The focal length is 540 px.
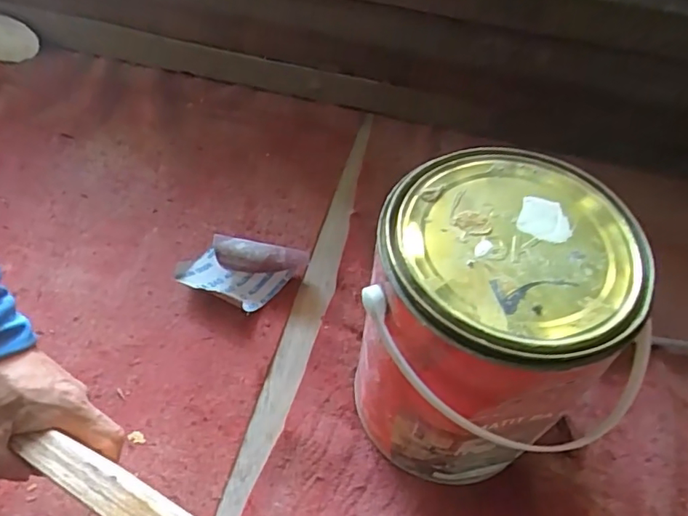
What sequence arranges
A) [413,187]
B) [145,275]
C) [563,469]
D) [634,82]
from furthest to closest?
[634,82], [145,275], [563,469], [413,187]

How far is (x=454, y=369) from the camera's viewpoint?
33.2cm

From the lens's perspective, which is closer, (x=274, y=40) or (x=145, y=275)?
(x=145, y=275)

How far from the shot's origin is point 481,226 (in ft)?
1.18

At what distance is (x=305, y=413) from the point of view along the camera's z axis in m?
0.51

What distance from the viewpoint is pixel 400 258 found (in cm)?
33.5

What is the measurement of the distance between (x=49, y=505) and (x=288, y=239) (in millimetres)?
360

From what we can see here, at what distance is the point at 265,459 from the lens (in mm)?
493

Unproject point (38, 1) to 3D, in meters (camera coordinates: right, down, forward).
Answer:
(-0.450, -0.379, 0.790)

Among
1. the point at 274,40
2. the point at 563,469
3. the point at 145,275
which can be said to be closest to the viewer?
the point at 563,469

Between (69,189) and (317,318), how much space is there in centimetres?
35.6

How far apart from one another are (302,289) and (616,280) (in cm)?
36.0

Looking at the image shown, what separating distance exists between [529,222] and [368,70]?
46.9 centimetres

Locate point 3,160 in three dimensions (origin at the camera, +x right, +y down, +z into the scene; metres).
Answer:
(-0.442, -0.127, 0.696)

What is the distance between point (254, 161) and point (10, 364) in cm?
43.9

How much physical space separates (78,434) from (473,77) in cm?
60.6

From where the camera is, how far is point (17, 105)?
2.501 feet

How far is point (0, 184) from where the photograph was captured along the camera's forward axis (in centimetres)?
67.0

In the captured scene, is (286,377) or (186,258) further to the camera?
(186,258)

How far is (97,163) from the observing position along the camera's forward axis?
2.301 feet

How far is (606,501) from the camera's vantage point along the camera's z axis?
0.49 meters

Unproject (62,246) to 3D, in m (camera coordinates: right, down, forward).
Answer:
(-0.326, -0.013, 0.620)
